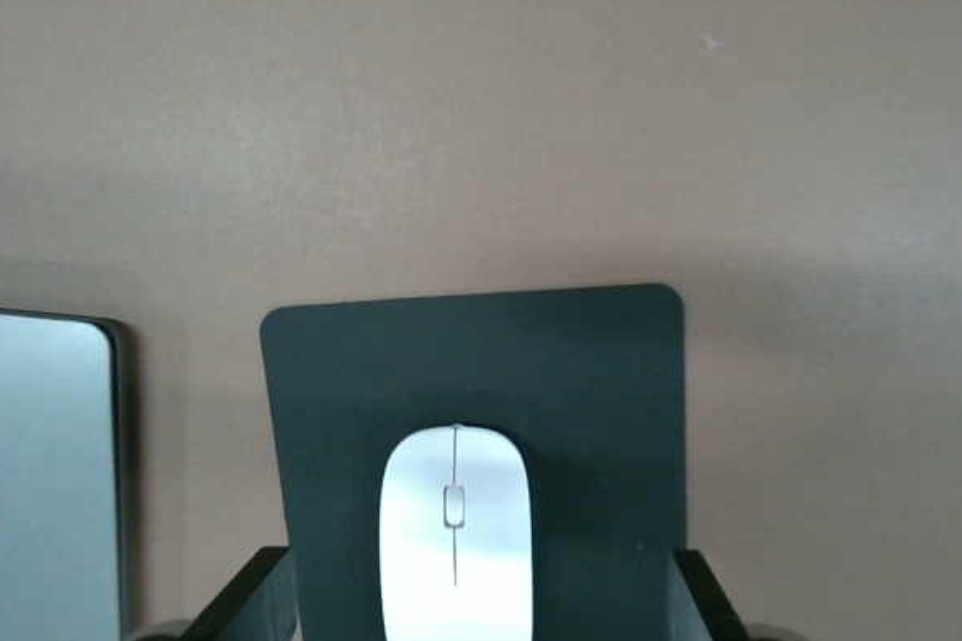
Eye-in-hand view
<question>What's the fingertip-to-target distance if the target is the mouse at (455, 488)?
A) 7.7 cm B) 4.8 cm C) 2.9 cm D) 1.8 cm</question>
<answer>A</answer>
